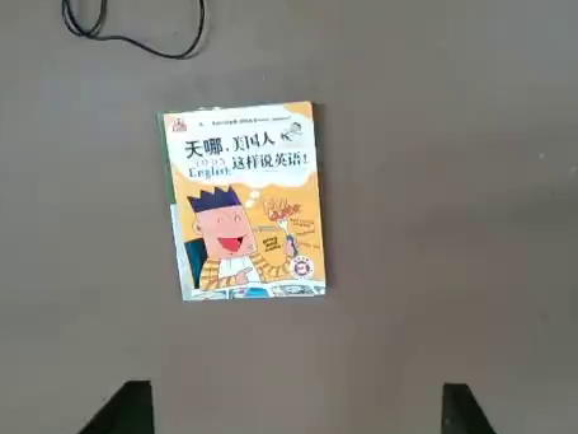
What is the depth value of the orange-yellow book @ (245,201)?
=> 60.0cm.
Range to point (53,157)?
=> 64.0cm.
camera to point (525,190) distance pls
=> 58.9cm.
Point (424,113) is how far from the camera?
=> 58.2cm.
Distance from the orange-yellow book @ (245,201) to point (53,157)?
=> 25.2cm.
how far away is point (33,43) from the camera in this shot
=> 61.3cm.
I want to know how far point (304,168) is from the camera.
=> 58.4cm.
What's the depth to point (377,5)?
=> 56.2cm.
